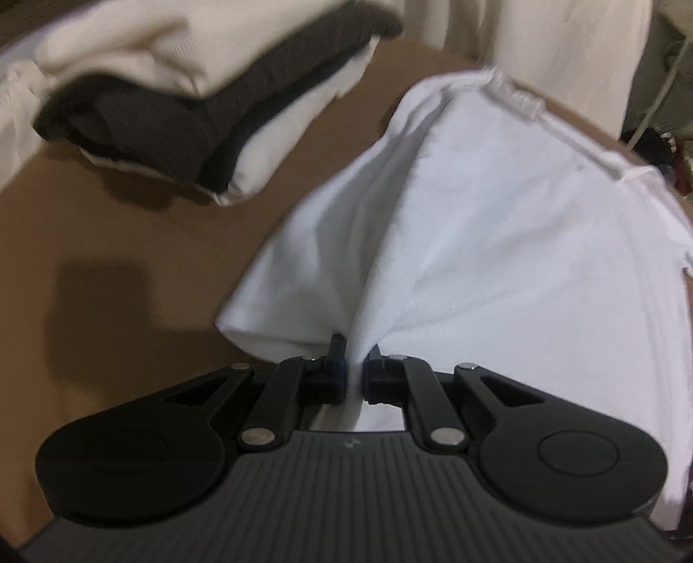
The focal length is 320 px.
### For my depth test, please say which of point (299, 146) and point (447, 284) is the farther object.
point (299, 146)

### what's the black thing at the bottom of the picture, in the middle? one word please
gripper

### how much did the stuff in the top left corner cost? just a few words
can't tell from a photo

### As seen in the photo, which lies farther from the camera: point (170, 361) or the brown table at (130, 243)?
brown table at (130, 243)

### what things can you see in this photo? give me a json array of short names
["white garment", "pile of folded cloths", "brown table", "black gripper"]

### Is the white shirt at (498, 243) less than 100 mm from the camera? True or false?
False.

